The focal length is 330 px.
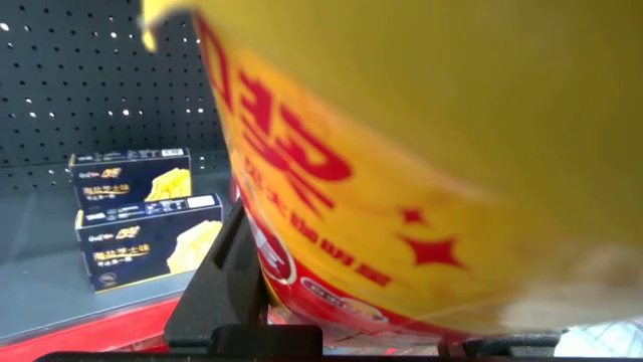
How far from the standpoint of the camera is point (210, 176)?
2.066 ft

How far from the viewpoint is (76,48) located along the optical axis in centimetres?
46.7

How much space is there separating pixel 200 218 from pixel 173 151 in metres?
0.153

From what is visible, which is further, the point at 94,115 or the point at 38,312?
the point at 94,115

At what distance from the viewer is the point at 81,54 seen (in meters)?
0.469

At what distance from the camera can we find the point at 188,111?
57.7 cm

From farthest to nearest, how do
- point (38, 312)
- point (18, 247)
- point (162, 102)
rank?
point (162, 102), point (18, 247), point (38, 312)

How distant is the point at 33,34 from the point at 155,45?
0.467ft

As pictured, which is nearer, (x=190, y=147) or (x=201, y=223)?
(x=201, y=223)

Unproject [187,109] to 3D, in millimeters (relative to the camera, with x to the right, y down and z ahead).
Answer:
(-225, -122, 573)

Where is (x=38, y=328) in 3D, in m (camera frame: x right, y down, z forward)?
(-0.298, 0.159, 0.356)

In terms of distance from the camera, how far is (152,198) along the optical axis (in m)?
0.514

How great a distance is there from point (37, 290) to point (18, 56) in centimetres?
30.3

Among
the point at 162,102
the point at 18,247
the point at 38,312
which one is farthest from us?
the point at 162,102

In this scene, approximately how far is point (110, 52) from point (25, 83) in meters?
0.115

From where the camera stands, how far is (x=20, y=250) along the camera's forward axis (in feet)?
1.429

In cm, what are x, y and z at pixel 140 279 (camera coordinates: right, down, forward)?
(-22.3, 12.4, 41.6)

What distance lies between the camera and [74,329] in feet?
1.190

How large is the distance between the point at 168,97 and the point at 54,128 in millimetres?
167

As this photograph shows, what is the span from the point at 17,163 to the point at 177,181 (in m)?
0.233

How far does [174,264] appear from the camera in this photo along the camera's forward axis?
0.430 meters

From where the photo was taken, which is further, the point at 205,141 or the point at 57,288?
the point at 205,141

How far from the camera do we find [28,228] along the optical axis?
468 mm
